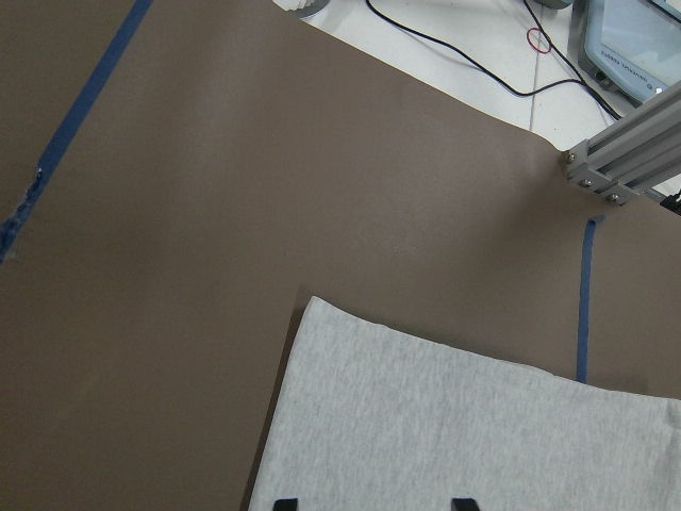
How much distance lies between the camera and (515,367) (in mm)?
360

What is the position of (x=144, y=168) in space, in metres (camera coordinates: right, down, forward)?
(-0.123, -0.056, 0.309)

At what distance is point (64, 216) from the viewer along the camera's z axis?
0.930ft

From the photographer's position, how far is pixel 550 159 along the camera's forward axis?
17.60 inches

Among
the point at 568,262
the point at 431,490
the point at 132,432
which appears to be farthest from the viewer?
the point at 568,262

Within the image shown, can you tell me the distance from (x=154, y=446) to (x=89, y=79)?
0.229m

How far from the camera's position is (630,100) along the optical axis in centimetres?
70.5

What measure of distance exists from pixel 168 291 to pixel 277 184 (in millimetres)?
103

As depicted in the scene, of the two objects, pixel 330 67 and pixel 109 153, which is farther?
pixel 330 67

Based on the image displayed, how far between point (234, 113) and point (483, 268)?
21.7cm

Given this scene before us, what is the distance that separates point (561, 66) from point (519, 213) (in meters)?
0.379

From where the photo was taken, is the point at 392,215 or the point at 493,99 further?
the point at 493,99

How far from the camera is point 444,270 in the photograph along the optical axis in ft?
1.207

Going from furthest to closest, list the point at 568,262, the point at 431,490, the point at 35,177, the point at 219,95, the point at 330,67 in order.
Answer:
the point at 568,262
the point at 330,67
the point at 219,95
the point at 431,490
the point at 35,177

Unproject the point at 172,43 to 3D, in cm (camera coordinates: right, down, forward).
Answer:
(-11.7, -15.0, 34.5)

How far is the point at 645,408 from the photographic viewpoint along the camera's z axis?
0.394 metres

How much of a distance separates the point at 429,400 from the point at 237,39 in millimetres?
292

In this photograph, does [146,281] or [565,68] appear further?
[565,68]

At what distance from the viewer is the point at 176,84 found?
0.336 metres

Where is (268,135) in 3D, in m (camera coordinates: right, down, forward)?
(-0.051, -0.087, 0.350)

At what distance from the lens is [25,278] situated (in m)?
0.266

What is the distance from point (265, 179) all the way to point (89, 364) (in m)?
0.157

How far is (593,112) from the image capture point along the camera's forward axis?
2.196ft
